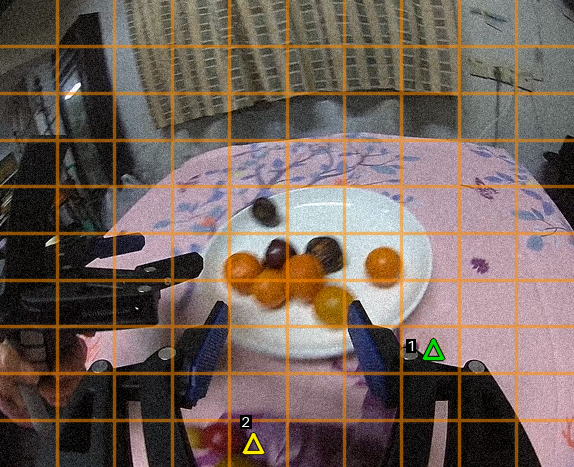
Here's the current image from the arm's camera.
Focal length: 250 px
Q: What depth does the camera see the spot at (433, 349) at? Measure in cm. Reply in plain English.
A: Approximately 16.6 centimetres.
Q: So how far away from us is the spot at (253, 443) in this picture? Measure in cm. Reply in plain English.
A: That's 13.7 centimetres.
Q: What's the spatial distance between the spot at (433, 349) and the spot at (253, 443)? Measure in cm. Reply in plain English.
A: Just about 16.8 centimetres.
